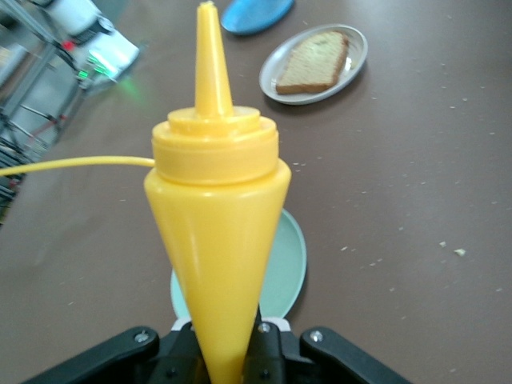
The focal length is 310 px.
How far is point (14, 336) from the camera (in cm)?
56.0
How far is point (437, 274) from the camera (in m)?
0.326
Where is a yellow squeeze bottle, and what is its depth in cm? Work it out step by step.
Location: (216, 186)
Edges: (147, 176), (281, 209)
Span in pixels = sqrt((281 - 147)^2 + (209 - 176)^2) = 138 px
True span: about 3.9 cm
Depth = focal length * true span / span in pixels = 310 * 3.9 / 138 = 8.8 cm
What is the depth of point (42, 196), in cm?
78.2
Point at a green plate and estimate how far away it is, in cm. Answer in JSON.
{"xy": [285, 275], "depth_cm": 39.2}
